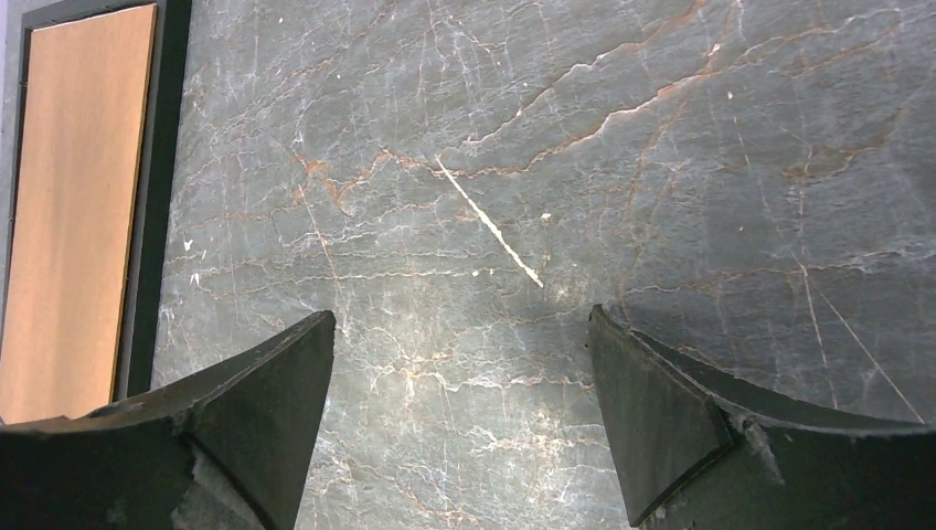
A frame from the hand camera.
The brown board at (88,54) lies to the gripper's left.
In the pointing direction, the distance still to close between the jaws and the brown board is 0.293 metres.
